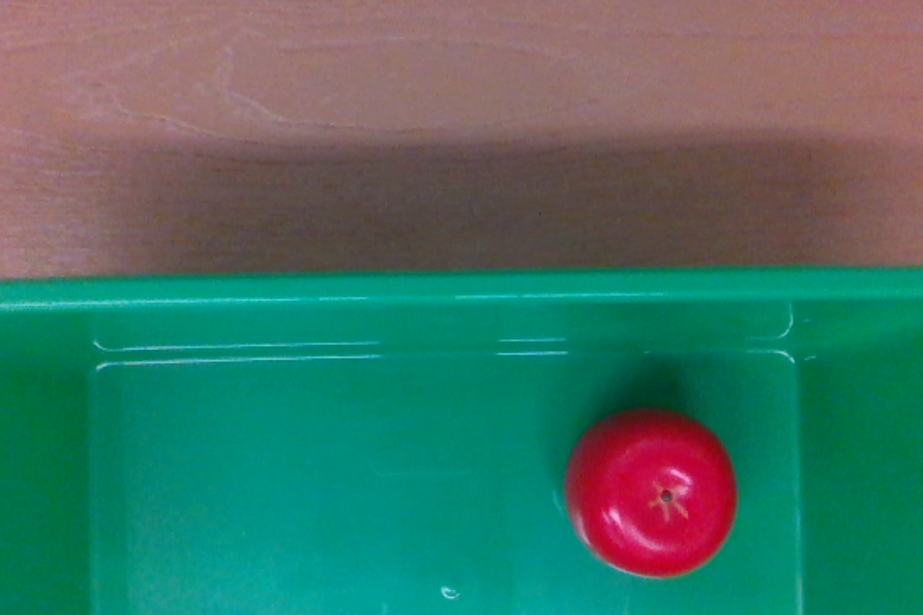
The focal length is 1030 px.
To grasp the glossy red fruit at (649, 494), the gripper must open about 7 centimeters.
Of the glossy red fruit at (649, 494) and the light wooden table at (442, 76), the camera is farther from the light wooden table.
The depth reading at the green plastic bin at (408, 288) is 38 centimeters.
